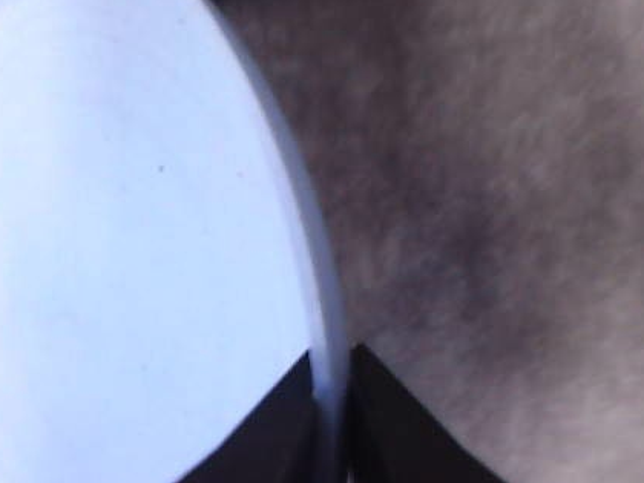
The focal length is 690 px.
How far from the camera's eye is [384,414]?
97 millimetres

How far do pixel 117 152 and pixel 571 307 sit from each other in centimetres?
11.3

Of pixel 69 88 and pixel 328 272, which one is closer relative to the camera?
pixel 328 272

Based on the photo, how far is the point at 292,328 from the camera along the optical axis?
0.426ft

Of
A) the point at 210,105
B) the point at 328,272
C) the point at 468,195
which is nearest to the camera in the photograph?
the point at 328,272

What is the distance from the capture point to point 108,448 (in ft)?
0.59

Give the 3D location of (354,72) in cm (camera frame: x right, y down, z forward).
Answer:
(1.0, -4.9, 20.0)

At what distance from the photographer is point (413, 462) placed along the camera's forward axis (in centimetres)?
8.4

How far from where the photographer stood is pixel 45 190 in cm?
18.7

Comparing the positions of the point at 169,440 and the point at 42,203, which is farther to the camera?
the point at 42,203

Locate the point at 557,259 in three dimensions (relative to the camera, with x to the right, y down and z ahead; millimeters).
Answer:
(57, 4, 167)

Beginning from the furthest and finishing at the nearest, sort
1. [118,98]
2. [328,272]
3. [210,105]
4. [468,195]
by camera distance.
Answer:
[468,195], [118,98], [210,105], [328,272]

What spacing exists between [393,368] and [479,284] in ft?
0.12

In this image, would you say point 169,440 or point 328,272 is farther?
point 169,440

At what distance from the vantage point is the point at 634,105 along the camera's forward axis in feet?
0.51

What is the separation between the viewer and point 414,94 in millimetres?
189

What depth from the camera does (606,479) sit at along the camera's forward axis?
0.530 feet

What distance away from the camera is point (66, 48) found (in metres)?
0.17

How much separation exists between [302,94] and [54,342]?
10.1 centimetres

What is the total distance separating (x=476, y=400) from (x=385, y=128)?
7.7 centimetres

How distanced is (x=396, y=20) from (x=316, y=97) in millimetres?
33

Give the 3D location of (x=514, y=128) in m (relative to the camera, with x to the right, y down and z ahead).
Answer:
(0.049, -0.029, 0.173)

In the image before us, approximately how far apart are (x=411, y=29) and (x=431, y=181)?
0.141 ft
